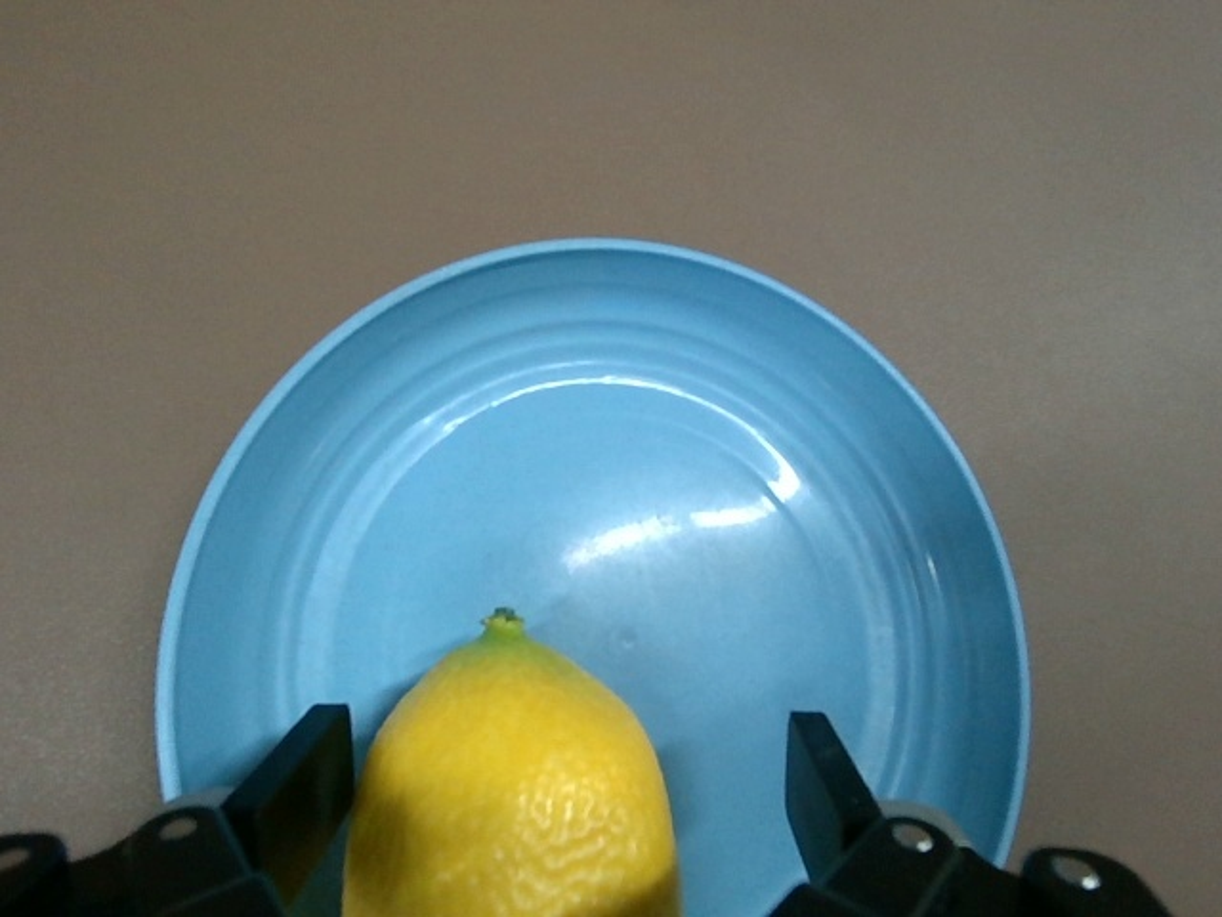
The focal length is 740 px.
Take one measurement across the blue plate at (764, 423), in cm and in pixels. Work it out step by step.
True size ≈ 19.0 cm
Edge pixels: (215, 477), (1025, 659)
Size in the image = √((1025 − 215)² + (659 − 477)²) = 830 px
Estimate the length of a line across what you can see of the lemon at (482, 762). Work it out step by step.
True size ≈ 5.4 cm
Edge pixels: (367, 762), (657, 762)
Size in the image = 657 − 367 = 290 px
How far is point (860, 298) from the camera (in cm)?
23.0
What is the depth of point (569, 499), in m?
0.187
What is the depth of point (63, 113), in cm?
18.5
